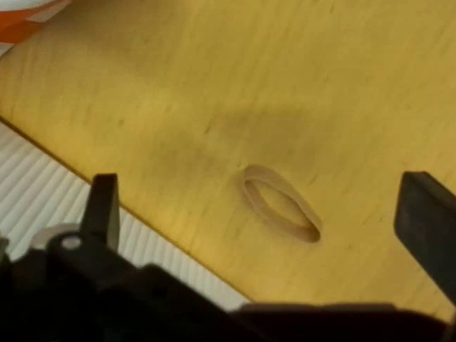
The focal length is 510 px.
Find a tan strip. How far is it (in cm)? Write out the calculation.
Location: (258, 174)
Edge pixels: (244, 169), (316, 241)
Size in pixels = √((316 − 244)² + (241 − 169)²) = 102 px
Physical size ≈ 6.1 cm
Depth = focal length × physical size ÷ size in pixels = 510 × 6.1 ÷ 102 = 30.5 cm
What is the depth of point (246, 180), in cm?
29.2
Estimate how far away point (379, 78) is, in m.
0.253
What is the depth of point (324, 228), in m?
0.296
